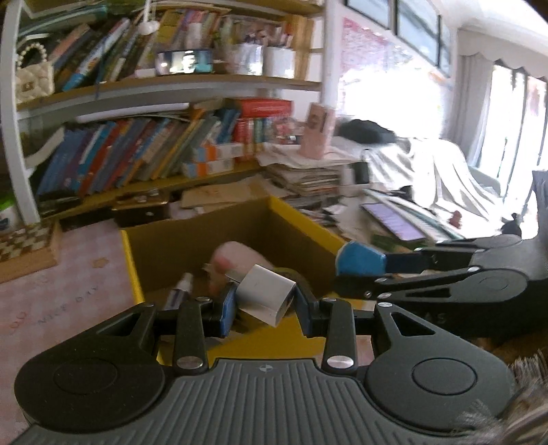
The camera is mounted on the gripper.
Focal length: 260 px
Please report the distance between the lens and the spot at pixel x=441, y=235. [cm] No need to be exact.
47cm
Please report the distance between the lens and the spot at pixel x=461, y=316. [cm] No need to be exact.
9cm
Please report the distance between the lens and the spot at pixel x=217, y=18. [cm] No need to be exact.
55cm
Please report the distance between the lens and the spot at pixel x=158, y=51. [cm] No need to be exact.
52cm
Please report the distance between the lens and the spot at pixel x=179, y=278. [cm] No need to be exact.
38cm
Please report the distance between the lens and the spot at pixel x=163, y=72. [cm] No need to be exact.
53cm
